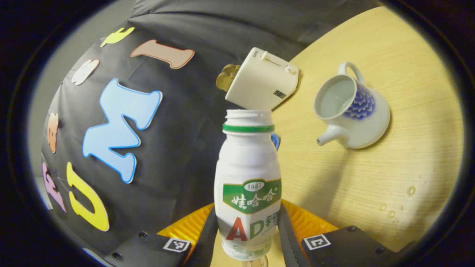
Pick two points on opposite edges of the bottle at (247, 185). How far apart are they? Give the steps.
True span ~ 4.6 cm
Edges: (214, 185), (281, 185)
Span in pixels = 281 - 214 = 67 px
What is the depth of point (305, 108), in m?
0.345
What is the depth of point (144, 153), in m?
0.416
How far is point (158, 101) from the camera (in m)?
0.445
